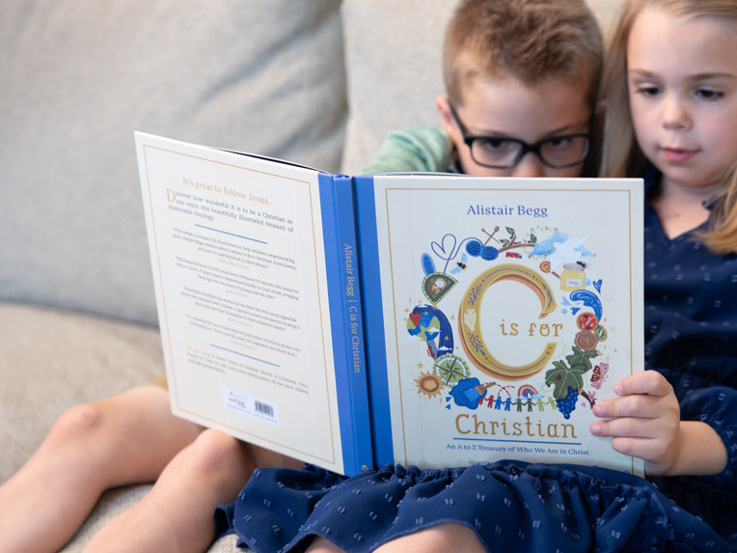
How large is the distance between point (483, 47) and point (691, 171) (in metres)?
0.33

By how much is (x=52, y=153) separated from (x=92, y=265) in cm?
24

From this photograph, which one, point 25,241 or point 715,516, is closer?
point 715,516

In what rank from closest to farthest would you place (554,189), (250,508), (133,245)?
(554,189) < (250,508) < (133,245)

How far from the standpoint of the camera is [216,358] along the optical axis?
3.36 ft

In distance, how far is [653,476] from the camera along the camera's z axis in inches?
36.2

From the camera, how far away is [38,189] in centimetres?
174

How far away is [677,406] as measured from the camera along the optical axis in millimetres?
857

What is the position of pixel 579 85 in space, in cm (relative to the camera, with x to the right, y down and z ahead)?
(30, -27, 122)

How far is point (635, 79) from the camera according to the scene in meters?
1.15

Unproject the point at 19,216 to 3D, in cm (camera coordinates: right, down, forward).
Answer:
(-71, -12, 176)

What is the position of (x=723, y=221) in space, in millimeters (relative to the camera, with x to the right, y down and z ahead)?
(468, -73, 1128)

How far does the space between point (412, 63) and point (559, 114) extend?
0.32m

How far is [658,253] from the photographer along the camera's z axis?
1.18 metres

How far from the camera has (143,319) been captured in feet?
5.45

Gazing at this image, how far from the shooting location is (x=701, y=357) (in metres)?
1.08

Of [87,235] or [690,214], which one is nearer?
[690,214]

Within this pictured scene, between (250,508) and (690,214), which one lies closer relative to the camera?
(250,508)

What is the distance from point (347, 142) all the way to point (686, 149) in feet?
2.05

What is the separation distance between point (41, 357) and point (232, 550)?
682mm

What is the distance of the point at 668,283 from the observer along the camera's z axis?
1.12 m

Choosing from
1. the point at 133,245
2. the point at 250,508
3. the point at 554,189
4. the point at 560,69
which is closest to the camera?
the point at 554,189

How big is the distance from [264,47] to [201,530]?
91 cm
